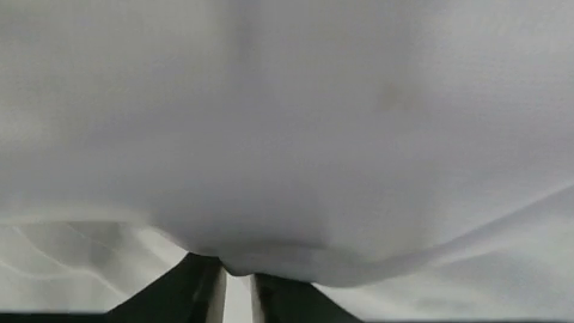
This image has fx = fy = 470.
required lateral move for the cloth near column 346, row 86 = Right
